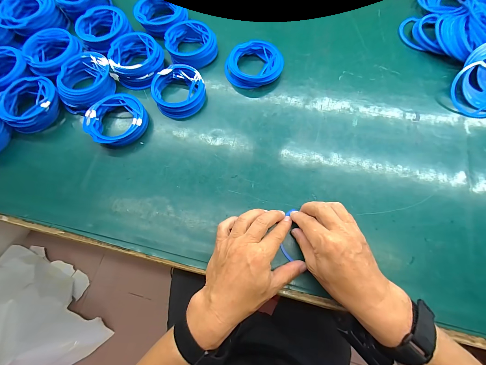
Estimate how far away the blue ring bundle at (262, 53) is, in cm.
42.1
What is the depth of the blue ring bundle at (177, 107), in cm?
40.6
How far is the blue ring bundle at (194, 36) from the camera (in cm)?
44.1
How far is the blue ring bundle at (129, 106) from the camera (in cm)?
39.1
